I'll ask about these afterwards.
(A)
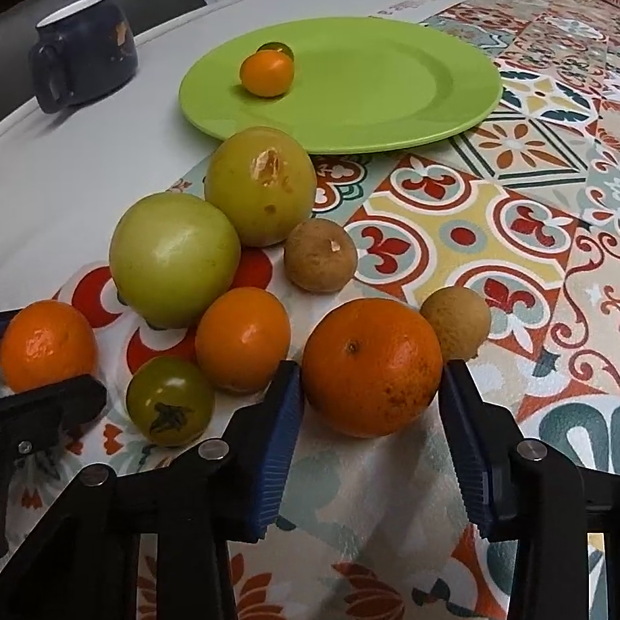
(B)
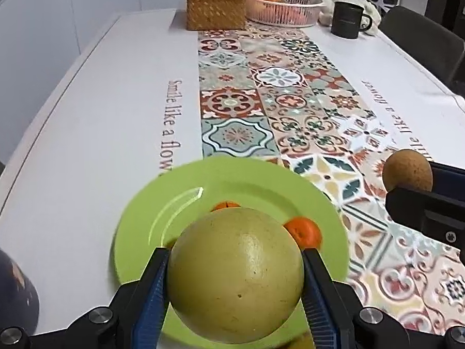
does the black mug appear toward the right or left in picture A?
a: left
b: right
a: left
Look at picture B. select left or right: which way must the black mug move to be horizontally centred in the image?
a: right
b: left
b: left
